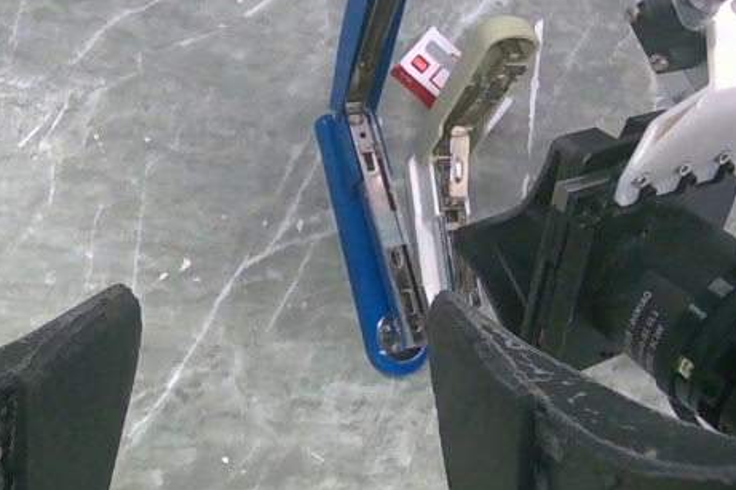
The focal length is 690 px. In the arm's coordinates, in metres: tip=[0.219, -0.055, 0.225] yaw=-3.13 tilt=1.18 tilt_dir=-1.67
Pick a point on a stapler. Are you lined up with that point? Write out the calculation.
Stapler: pixel (377, 154)
Going straight down, the gripper lands at: (180, 366)
Error right in the image: about 0.097 m
Error up in the image: about 0.116 m
Image right, in the arm's axes = (cos(yaw), sin(yaw)) = (cos(-3.13), sin(-3.13)) = (-1.000, -0.012)
Image up, in the arm's axes = (-sin(yaw), cos(yaw)) = (0.012, -1.000)
Move = error right * image right + error up * image up = 0.097 * (-1.000, -0.012) + 0.116 * (0.012, -1.000) = (-0.096, -0.117) m
Target = tip + move = (0.219, -0.055) + (-0.096, -0.117) = (0.123, -0.172) m
Length of the move = sqrt((-0.096)^2 + (-0.117)^2) = 0.151 m
Lined up (within 0.02 m)? 0.151 >= 0.02, so no
